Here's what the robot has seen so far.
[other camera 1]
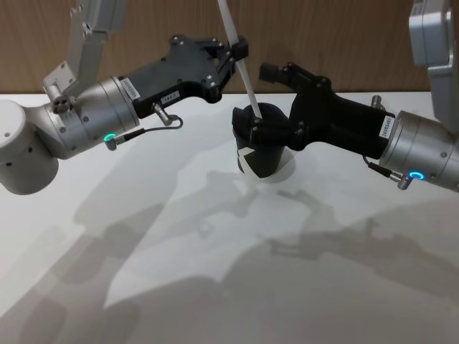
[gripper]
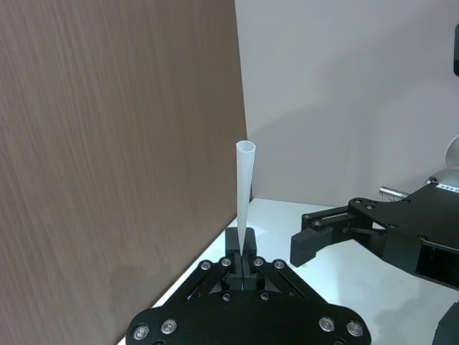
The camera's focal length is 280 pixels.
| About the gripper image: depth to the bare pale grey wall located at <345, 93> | 0.627 metres |
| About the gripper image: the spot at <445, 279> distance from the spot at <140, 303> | 0.428 metres |
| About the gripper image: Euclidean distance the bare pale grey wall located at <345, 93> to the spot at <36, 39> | 0.570 metres |
